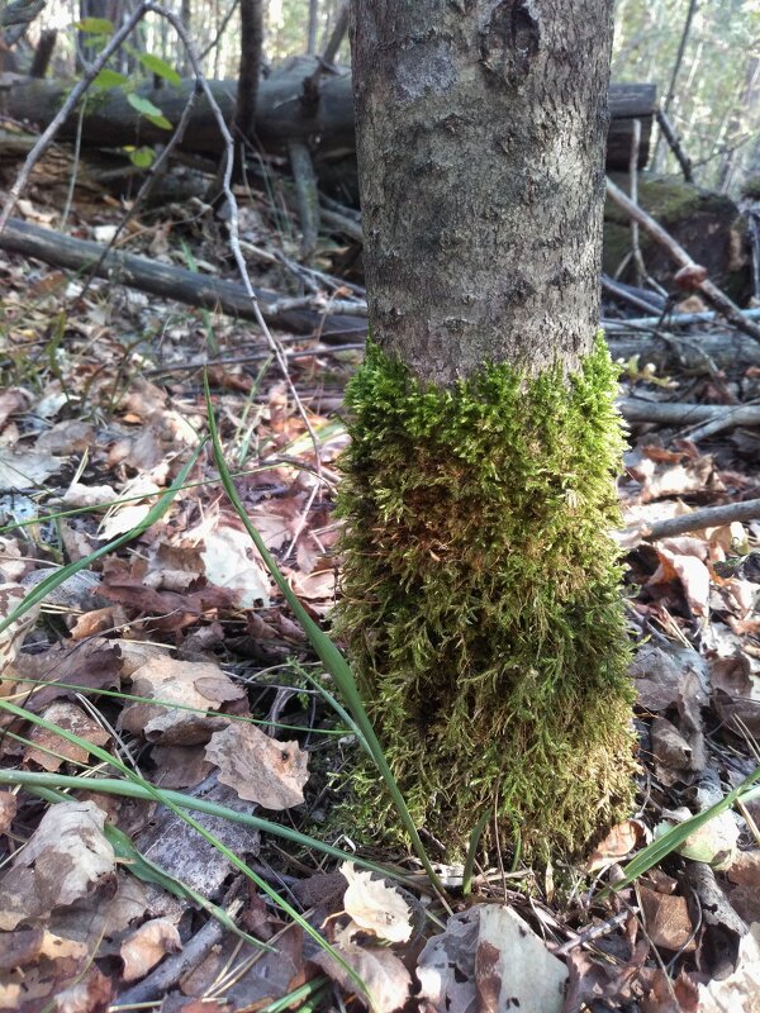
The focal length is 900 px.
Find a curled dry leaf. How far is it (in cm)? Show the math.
Location: (177, 692)
Edge pixels: (120, 718), (243, 686)
Span in the image = √((243 - 120)² + (718 - 686)²) = 127 px
Real span ≈ 7.1 cm
Depth = focal length · real span / span in the image = 900 · 7.1 / 127 = 50.3 cm
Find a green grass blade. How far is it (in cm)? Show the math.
Location: (322, 654)
Edge pixels: (204, 380), (443, 893)
Span in the image = √((443 - 204)² + (893 - 380)²) = 566 px
Real span ≈ 21.7 cm
Depth = focal length · real span / span in the image = 900 · 21.7 / 566 = 34.5 cm
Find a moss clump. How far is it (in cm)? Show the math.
Location: (489, 600)
Edge pixels: (470, 380), (508, 843)
Span in the image = √((508 - 470)² + (843 - 380)²) = 465 px
Real span ≈ 22.1 cm
Depth = focal length · real span / span in the image = 900 · 22.1 / 465 = 42.8 cm
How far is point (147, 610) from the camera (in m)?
0.58
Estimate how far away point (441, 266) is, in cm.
40.1
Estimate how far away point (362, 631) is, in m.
0.45
